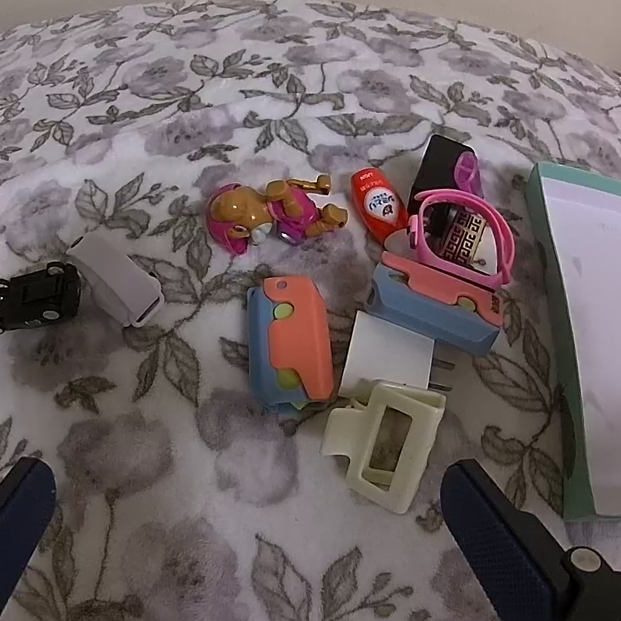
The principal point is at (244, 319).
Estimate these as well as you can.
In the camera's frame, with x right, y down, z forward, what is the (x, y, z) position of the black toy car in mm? (-127, -22, 251)
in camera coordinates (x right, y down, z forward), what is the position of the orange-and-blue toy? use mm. (23, 6, 226)
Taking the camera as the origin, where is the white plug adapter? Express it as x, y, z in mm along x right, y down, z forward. (69, 9, 211)
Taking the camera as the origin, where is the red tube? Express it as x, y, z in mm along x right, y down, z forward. (79, -80, 263)
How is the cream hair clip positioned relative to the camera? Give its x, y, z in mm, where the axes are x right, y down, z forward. (66, 53, 203)
